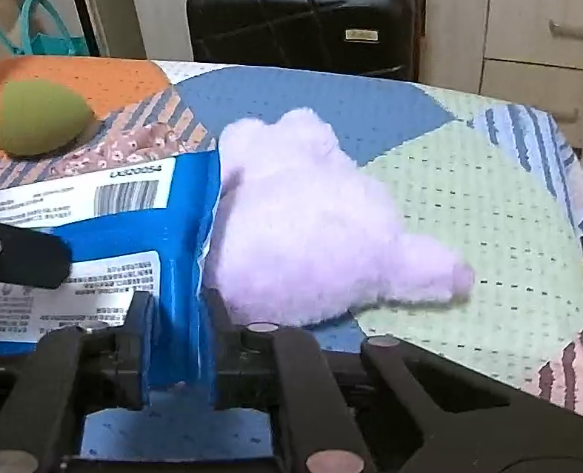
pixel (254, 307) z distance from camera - 17 centimeters
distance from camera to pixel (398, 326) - 20 centimeters
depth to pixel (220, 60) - 83 centimeters
